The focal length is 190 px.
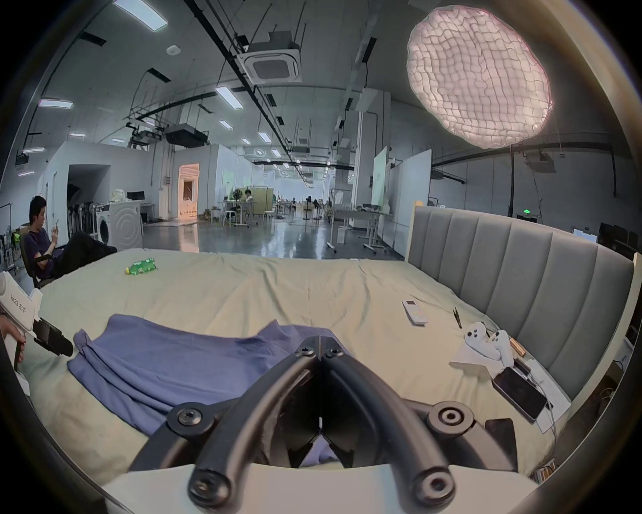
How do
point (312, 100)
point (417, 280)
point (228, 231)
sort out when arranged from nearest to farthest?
1. point (417, 280)
2. point (228, 231)
3. point (312, 100)

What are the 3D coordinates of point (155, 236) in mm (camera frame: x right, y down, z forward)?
(-4192, -530, 3594)

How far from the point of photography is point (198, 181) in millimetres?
5785

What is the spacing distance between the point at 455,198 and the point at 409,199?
262.68 inches

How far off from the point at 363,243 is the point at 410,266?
10.336ft

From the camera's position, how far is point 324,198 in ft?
23.058

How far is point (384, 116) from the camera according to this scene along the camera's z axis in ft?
16.164

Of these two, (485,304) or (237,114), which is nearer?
(485,304)

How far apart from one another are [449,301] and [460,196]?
929.3 cm

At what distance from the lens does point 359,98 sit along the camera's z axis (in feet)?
10.914

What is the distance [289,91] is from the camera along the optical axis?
474.0cm

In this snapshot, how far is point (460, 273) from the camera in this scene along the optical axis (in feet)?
2.084

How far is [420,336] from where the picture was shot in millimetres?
428

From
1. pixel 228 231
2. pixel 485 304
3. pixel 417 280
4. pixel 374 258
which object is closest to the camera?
pixel 485 304

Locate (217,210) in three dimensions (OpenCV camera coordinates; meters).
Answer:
(-3.465, -1.570, 5.627)

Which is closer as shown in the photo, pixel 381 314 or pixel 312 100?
pixel 381 314

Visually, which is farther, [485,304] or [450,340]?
[485,304]

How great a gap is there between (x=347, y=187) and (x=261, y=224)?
3507 mm

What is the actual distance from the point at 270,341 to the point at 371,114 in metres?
6.855

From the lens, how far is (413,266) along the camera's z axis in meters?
0.977

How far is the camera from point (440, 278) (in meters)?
0.761

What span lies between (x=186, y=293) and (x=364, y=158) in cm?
601.9

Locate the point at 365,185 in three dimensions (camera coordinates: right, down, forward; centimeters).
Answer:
(136.5, -221.6, 547.7)
